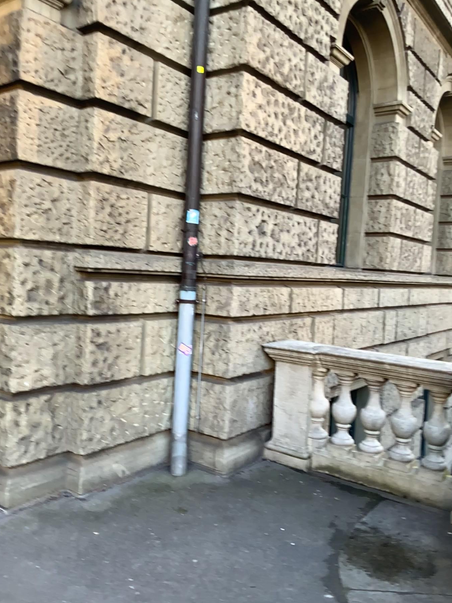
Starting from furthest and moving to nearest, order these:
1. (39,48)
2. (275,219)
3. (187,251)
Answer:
(275,219) > (187,251) > (39,48)

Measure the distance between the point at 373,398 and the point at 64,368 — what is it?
8.06ft

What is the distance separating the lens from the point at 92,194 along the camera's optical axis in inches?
151

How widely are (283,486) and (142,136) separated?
294 cm

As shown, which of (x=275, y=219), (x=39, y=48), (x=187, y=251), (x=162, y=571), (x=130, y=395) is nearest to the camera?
(x=162, y=571)

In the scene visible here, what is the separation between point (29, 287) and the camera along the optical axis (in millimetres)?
3621

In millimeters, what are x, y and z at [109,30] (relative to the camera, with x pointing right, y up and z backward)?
(-829, 1931, -3778)

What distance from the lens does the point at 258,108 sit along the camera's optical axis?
4548 mm

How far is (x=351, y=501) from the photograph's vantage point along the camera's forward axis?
13.1 ft

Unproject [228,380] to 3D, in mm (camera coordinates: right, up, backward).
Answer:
(17, -661, -4449)

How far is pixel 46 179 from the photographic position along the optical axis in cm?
362

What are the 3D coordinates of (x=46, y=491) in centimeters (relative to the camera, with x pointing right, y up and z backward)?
(-128, -135, -380)

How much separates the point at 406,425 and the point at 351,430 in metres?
0.49

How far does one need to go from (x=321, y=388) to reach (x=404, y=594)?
1922 millimetres

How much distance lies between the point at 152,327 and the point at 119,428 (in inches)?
32.9

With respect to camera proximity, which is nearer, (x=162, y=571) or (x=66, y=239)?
(x=162, y=571)

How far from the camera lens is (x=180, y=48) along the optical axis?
4.26 m

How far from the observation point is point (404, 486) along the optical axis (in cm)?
413

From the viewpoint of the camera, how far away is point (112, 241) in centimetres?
398

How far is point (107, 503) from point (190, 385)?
1.23 metres

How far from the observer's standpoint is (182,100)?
4306 mm

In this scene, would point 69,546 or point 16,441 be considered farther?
point 16,441
